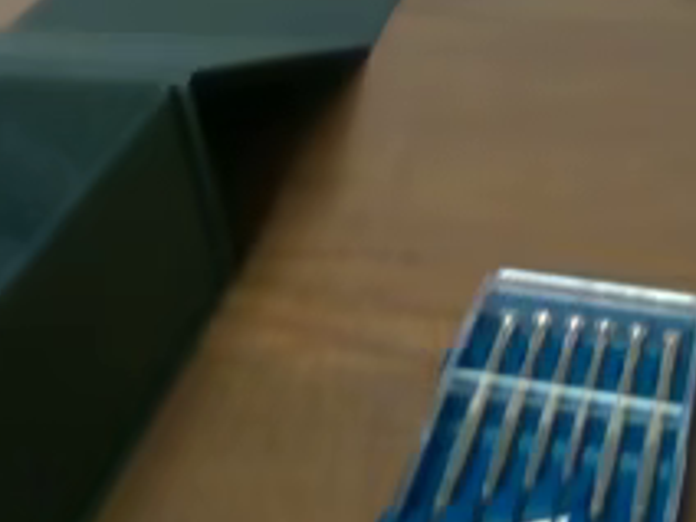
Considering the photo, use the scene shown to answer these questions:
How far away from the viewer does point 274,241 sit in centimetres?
39.5

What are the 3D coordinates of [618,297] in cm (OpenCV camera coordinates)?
(8.7, 1.1, 33.8)

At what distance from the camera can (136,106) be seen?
34.1cm

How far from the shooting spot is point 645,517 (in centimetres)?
27.9

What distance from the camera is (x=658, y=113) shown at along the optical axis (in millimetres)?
426

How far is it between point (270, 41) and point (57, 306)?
0.26 m

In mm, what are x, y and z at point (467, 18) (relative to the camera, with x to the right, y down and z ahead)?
(59, -118, 509)

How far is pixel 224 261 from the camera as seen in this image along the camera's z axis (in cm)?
37.2

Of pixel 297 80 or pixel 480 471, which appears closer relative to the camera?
pixel 480 471

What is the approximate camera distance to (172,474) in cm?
31.8

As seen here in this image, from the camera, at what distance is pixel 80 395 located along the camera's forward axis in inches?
11.63

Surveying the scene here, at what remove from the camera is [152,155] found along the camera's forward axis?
31.5 centimetres

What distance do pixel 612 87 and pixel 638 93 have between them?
0.01 metres

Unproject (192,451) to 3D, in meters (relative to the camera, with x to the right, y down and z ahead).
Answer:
(-0.046, 0.056, 0.324)

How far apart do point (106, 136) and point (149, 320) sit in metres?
0.07

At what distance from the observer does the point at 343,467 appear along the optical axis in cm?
31.2

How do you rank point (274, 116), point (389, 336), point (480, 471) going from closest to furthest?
point (480, 471)
point (389, 336)
point (274, 116)

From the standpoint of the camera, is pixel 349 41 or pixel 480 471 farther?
pixel 349 41

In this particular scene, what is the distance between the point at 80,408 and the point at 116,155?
0.228 feet

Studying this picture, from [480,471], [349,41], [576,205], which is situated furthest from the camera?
[349,41]

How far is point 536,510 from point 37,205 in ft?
0.69

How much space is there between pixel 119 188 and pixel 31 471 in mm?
78

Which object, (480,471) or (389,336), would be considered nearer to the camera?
(480,471)
